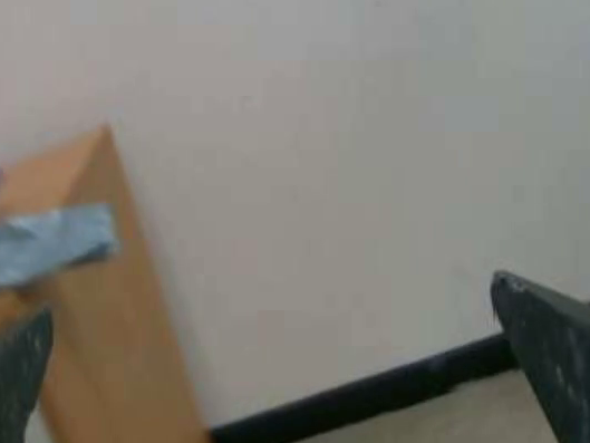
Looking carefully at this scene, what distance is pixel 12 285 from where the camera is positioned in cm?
34.4

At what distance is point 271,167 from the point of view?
0.709 m

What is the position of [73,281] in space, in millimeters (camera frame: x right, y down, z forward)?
(-186, 38, 440)

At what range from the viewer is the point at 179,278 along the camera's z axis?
739mm

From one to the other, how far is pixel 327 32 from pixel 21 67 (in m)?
0.368

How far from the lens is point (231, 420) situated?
0.822 metres

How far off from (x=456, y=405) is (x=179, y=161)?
0.486 metres

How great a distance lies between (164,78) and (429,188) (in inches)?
14.10

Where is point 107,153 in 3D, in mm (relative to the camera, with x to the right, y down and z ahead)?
(-212, -58, 601)

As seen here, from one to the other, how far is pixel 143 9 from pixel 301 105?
0.684 feet

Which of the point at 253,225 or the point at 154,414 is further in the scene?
the point at 253,225

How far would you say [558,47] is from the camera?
2.319 ft

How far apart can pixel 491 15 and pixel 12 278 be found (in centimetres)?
57.9

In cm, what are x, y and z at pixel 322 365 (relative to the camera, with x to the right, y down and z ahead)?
(3.9, 16.0, 81.1)

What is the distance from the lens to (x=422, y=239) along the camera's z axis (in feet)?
2.515

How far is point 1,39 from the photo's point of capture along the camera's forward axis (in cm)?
62.0

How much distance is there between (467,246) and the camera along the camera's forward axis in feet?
2.550

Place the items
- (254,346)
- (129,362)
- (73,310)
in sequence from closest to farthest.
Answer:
(73,310) < (129,362) < (254,346)

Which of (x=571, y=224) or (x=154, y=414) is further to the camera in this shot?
(x=571, y=224)

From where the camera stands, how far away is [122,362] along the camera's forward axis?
0.513 m

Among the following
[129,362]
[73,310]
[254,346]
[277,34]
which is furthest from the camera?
[254,346]

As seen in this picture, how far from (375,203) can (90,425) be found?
0.443 meters
